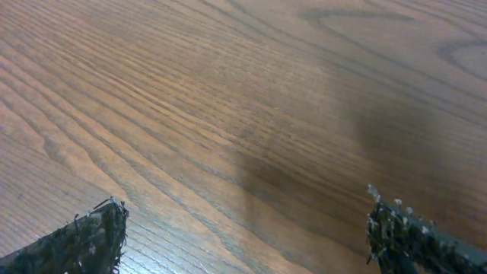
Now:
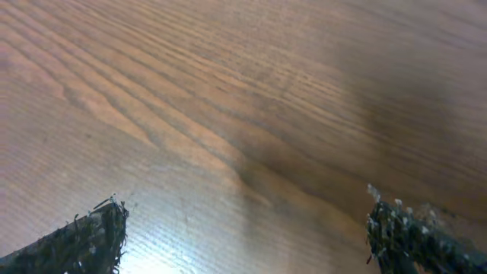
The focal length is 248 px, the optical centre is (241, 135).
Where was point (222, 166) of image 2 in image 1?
[202, 229]
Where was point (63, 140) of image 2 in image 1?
[39, 197]
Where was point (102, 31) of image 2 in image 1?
[88, 83]
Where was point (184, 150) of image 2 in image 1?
[164, 210]
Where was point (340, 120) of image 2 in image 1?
[323, 181]
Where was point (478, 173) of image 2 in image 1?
[461, 240]
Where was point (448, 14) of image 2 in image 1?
[426, 75]
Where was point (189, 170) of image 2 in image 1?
[168, 233]
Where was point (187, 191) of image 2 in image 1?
[165, 256]
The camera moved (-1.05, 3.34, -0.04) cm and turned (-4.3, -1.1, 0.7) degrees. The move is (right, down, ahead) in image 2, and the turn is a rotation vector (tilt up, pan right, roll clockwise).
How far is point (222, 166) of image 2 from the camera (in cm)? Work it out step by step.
Same point in image 1: (202, 229)
Lens distortion: small
Corrected for the turn = (202, 229) rotated by (4.3, 1.1, -0.7) degrees = (209, 208)
Disparity in y = 208 - 166 = 42 px
Pixels from centre = 208 - 135 = 73 px
Depth = (focal length * move down - pixels from centre * move ahead) / disparity = (248 * 3.34 - 73 * (-0.04)) / 42 = (828.32 - (-2.92)) / 42 = 831.24 / 42 = 19.8 cm
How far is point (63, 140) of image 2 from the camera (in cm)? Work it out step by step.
Same point in image 1: (39, 197)
Lens distortion: small
Corrected for the turn = (39, 197) rotated by (4.3, 1.1, -0.7) degrees = (51, 179)
Disparity in y = 179 - 140 = 39 px
Pixels from centre = 179 - 135 = 44 px
Depth = (focal length * move down - pixels from centre * move ahead) / disparity = (248 * 3.34 - 44 * (-0.04)) / 39 = (828.32 - (-1.76)) / 39 = 830.08 / 39 = 21.3 cm
